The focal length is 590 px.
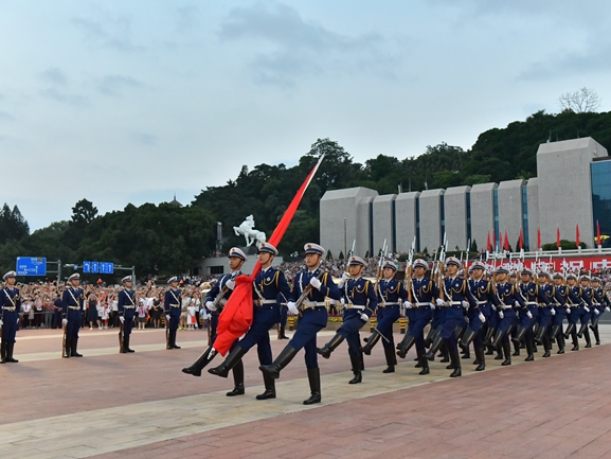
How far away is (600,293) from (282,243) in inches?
2467

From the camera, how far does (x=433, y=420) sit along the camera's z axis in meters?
6.19

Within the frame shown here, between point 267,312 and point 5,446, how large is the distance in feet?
10.8

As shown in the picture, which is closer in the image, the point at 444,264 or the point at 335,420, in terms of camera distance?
the point at 335,420

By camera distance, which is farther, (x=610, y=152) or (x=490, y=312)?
(x=610, y=152)

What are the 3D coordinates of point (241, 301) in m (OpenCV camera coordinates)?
(-0.82, 0.93, 7.67)

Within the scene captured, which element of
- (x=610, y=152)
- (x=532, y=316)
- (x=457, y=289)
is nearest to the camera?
(x=457, y=289)

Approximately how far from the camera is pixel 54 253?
253ft

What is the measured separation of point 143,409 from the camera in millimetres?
7041

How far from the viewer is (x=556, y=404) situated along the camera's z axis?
23.4 feet

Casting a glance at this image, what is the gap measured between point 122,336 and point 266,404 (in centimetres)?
848

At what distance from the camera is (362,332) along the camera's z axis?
71.0ft

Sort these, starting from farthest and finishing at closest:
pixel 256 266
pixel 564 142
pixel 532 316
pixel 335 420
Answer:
1. pixel 564 142
2. pixel 532 316
3. pixel 256 266
4. pixel 335 420

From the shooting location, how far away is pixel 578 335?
15319 millimetres

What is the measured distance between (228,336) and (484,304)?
235 inches

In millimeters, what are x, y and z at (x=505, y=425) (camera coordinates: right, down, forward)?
(2025, 1982, 5936)

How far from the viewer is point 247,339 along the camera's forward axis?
300 inches

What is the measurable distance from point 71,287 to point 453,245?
55205 mm

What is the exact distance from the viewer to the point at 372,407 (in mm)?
6957

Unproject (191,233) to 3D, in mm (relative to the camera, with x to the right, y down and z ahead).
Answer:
(-12878, 481, 66932)

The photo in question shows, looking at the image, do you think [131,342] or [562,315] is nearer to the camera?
[562,315]

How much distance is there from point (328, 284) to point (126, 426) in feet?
9.66

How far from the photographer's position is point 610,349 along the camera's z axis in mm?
14621
